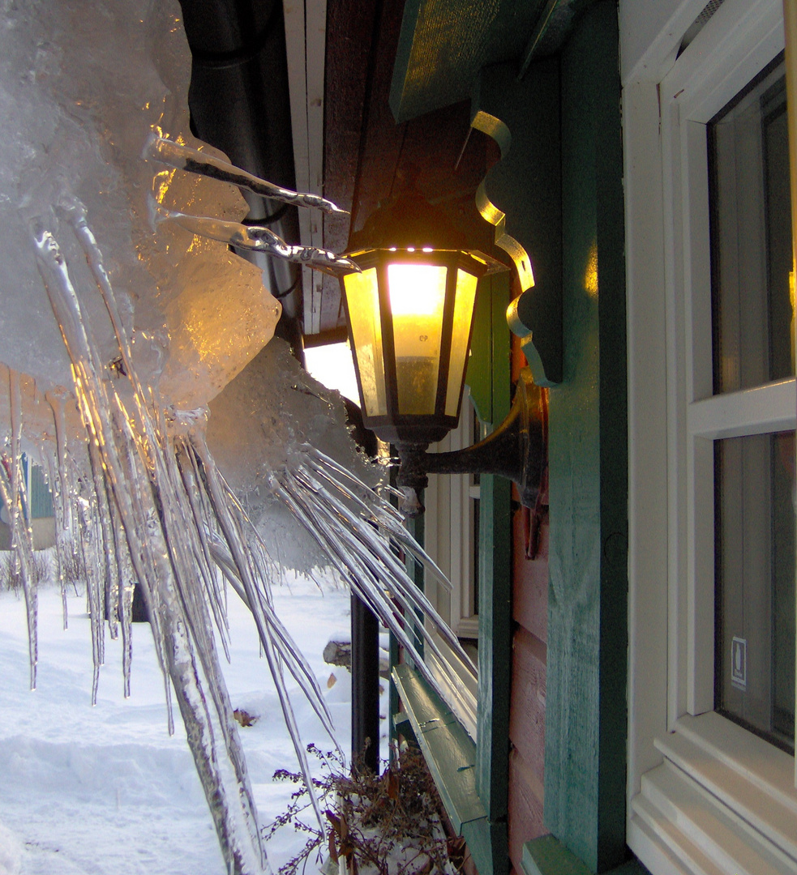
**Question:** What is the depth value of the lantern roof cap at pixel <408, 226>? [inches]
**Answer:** 34.2 in

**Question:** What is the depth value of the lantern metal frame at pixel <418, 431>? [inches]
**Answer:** 33.8 in

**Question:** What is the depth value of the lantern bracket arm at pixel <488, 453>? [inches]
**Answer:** 35.2 in

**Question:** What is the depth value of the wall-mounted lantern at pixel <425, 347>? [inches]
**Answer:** 33.6 in

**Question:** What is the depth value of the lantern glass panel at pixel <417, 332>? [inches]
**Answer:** 33.6 in

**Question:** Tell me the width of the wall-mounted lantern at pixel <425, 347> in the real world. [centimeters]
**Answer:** 20.4 cm

